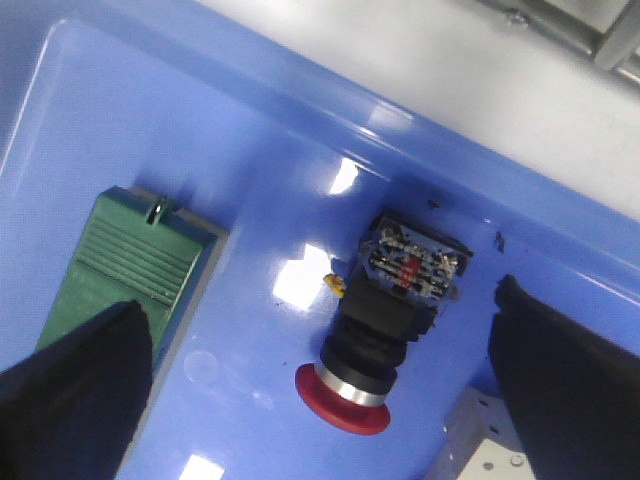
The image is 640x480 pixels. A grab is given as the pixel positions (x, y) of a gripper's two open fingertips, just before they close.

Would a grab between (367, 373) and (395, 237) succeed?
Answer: No

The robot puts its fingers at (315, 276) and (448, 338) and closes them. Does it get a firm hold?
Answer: Yes

